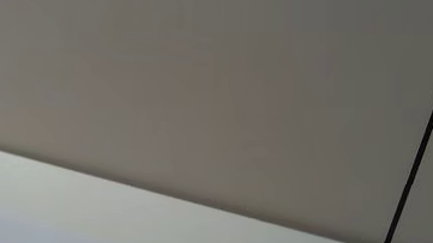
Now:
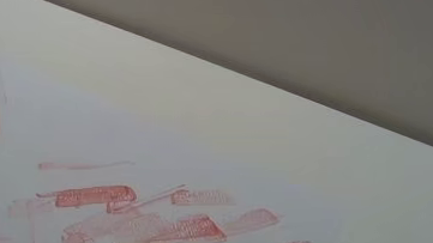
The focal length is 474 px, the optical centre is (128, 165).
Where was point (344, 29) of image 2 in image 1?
[143, 140]
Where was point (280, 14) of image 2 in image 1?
[103, 134]
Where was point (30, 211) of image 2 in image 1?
out of view
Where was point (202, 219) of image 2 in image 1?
out of view
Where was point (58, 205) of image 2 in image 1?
out of view
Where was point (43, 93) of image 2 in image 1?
out of view
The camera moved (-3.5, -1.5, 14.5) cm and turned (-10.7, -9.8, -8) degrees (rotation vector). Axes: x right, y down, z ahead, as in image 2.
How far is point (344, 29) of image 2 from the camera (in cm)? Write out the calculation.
Match in image 1: (143, 140)
Lens distortion: small
Without the rotation = (143, 140) rotated by (10.7, 9.8, 8) degrees = (237, 56)
Disparity in x = 237 - 344 = -107 px
Pixels from centre = 237 - 128 = 109 px
Depth = (focal length * move right - pixels from centre * move ahead) / disparity = (474 * (-3.5) - 109 * 14.5) / (-107) = (-1659 - 1580.5) / (-107) = -3239.5 / (-107) = 30.3 cm
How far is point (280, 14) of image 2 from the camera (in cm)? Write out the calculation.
Match in image 1: (103, 134)
Lens distortion: small
Without the rotation = (103, 134) rotated by (10.7, 9.8, 8) degrees = (196, 45)
Disparity in x = 196 - 280 = -84 px
Pixels from centre = 196 - 128 = 68 px
Depth = (focal length * move right - pixels from centre * move ahead) / disparity = (474 * (-3.5) - 68 * 14.5) / (-84) = (-1659 - 986) / (-84) = -2645 / (-84) = 31.5 cm
